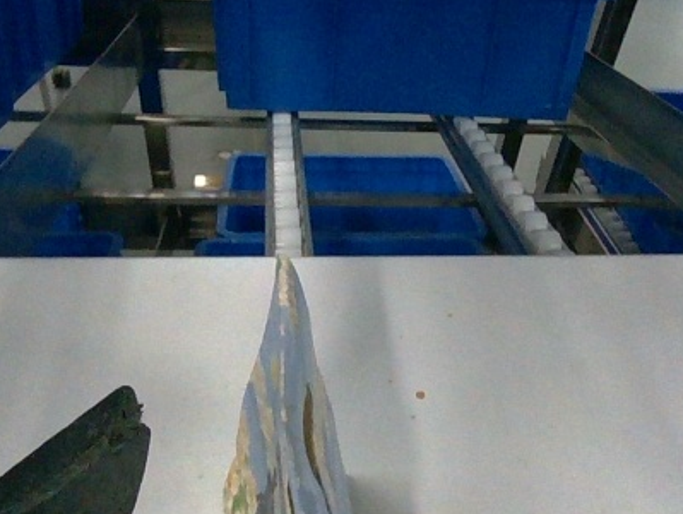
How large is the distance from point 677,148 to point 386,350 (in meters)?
0.550

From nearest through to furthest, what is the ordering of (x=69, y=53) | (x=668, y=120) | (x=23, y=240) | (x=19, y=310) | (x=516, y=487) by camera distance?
(x=516, y=487), (x=19, y=310), (x=23, y=240), (x=668, y=120), (x=69, y=53)

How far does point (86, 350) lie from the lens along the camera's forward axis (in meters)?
0.387

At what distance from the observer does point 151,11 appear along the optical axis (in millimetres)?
1040

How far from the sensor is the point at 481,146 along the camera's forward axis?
0.788 meters

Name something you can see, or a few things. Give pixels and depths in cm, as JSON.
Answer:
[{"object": "conveyor", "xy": [288, 173], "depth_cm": 69.3}, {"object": "white table", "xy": [560, 381], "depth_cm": 39.0}]

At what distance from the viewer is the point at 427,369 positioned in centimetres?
39.0

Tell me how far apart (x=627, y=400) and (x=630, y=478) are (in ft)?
0.172

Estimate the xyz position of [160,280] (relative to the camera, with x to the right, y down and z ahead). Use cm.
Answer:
(-11.2, 1.4, 42.9)

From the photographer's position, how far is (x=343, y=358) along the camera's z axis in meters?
0.393

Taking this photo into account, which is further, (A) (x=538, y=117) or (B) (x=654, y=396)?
(A) (x=538, y=117)

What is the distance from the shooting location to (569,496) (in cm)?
33.5

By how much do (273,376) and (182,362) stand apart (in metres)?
0.159

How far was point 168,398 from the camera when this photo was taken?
36.7 centimetres

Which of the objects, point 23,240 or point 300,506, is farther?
point 23,240

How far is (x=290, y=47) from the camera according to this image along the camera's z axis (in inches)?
31.49

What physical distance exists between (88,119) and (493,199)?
1.492ft

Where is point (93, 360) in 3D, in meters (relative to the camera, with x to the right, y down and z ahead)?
(-0.136, 0.057, 0.383)
